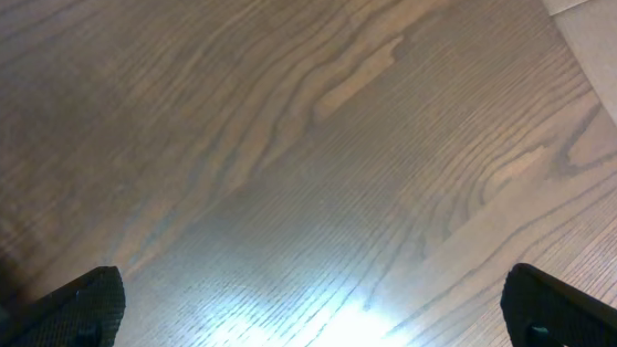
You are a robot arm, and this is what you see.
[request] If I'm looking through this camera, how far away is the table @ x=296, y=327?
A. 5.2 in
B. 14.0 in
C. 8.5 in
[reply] B
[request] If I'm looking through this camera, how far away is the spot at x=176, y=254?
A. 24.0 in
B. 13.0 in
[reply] B
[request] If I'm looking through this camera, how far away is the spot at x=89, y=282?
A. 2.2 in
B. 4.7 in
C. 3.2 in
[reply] C
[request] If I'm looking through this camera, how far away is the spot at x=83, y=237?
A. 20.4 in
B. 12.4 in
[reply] B
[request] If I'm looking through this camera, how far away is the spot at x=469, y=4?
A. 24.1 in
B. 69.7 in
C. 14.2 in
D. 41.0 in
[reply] C
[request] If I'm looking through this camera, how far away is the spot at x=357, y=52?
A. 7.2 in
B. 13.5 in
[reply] B
